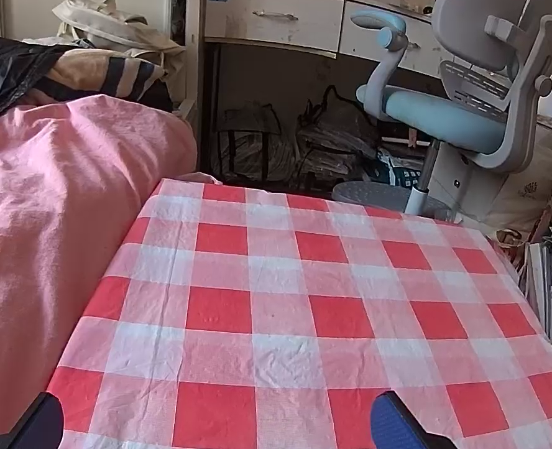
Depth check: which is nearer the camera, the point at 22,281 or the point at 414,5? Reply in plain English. Between the point at 414,5 and the point at 22,281, the nearer to the camera turns out to be the point at 22,281.
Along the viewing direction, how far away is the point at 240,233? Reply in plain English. The range from the camera to the point at 240,233 is 43.3 centimeters.
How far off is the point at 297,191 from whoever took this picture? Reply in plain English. The distance from the camera to the point at 297,191 is 152.5 centimeters.
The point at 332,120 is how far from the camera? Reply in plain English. The point at 332,120 lies at roughly 160.4 centimeters from the camera.
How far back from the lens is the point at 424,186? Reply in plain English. The estimated depth of the point at 424,186 from the camera is 101.5 centimeters.
